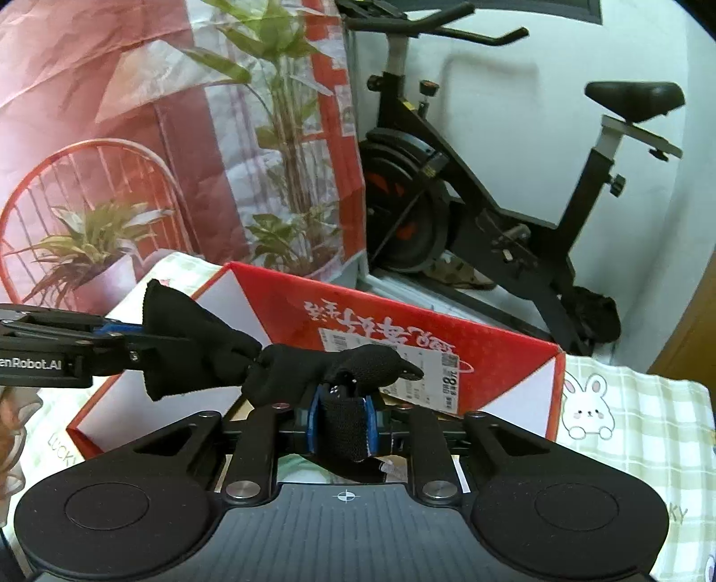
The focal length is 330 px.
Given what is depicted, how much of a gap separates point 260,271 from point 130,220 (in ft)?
1.394

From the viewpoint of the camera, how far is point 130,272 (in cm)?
57.2

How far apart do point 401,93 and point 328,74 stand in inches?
8.72

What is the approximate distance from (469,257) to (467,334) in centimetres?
84.9

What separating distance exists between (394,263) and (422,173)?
1.244ft

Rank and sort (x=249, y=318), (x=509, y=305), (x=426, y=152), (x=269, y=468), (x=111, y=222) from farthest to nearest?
(x=509, y=305) → (x=426, y=152) → (x=111, y=222) → (x=249, y=318) → (x=269, y=468)

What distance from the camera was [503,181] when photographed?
966 mm

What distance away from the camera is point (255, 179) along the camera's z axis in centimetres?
70.0

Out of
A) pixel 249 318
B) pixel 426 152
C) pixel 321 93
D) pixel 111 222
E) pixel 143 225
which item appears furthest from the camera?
pixel 426 152

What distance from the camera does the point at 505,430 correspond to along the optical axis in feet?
0.260

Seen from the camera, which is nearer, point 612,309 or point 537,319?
point 612,309

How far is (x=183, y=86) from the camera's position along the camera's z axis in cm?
47.6

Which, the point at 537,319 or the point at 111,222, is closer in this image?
the point at 111,222

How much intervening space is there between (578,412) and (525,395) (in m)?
0.148

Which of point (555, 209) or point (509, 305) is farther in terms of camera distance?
point (509, 305)

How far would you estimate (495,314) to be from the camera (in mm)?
1104

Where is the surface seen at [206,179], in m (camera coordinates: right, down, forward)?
(-0.285, -0.277, 0.614)

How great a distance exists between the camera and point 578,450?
0.249m

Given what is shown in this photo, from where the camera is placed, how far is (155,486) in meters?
0.051

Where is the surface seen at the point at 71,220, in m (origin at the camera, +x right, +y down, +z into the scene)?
(-0.488, -0.166, 0.435)

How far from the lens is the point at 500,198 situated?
101.0 centimetres

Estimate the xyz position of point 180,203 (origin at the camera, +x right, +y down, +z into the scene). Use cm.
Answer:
(-33.2, -22.2, 59.7)

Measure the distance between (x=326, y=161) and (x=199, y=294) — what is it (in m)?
0.645
